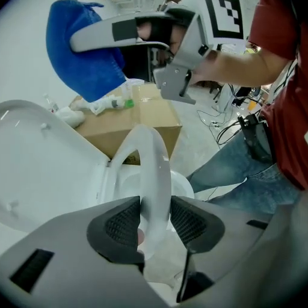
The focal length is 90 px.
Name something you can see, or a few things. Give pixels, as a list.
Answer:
- seat [145, 156]

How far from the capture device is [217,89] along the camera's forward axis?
201.7 cm

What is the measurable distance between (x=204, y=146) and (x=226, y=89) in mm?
1350

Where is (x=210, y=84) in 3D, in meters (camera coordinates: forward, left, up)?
(2.026, -1.699, 2.073)

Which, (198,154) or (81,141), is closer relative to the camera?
(81,141)

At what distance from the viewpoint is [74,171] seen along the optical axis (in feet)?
1.03

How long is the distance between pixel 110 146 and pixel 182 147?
0.91 meters

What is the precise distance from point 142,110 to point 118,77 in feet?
1.33

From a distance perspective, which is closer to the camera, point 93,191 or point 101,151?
point 93,191

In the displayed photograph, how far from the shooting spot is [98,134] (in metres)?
0.39

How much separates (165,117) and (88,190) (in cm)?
52.5

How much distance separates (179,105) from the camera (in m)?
1.67

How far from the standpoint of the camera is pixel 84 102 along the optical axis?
474mm

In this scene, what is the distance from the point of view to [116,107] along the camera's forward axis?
492mm

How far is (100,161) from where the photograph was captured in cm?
46.6

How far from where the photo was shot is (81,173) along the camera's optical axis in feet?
1.13

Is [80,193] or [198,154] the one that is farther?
[198,154]

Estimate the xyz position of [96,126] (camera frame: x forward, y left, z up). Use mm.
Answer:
(422, 308, 144)
